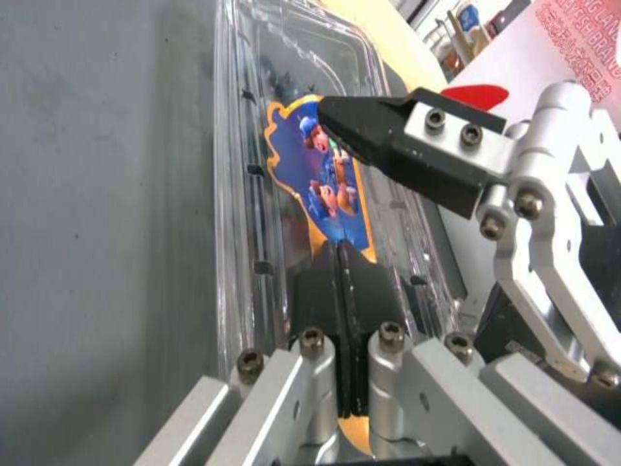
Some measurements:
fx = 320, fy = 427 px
**Question:** Work out which of the point at (x=114, y=144) and the point at (x=125, y=44) is closer to the camera.
A) the point at (x=125, y=44) B) the point at (x=114, y=144)
**Answer:** B

**Question:** Judging from the image, how far is the point at (x=444, y=419) from the point at (x=125, y=44)?
A) 11.3cm B) 16.6cm
**Answer:** B

**Question:** So how far away from us is the point at (x=301, y=173) in this picture?
A) 10.3cm B) 22.4cm C) 15.2cm
**Answer:** C

